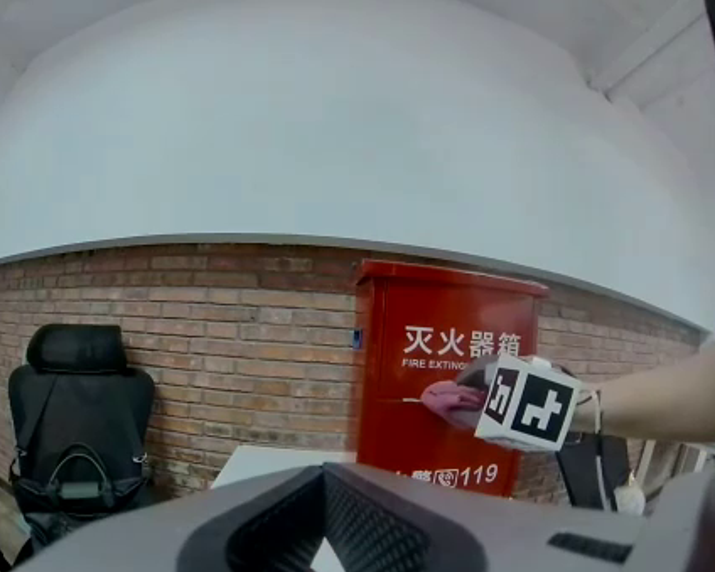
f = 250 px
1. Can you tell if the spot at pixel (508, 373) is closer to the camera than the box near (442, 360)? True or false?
true
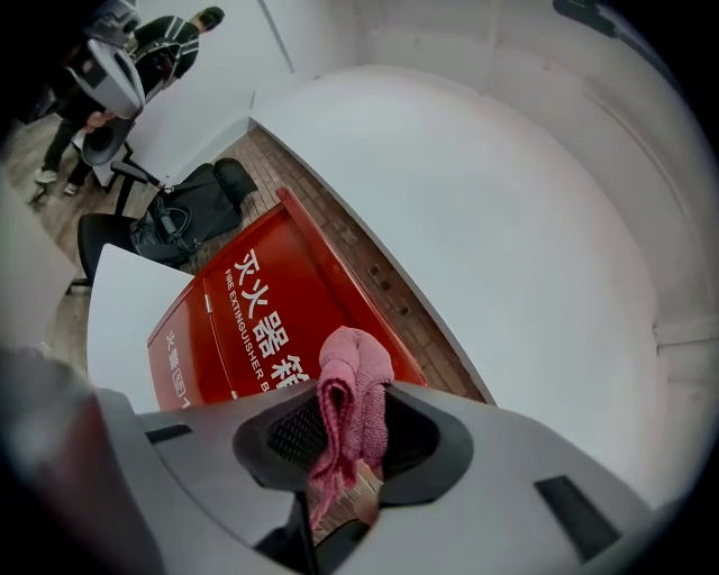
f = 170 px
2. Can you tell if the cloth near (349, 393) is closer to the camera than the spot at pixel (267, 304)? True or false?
true
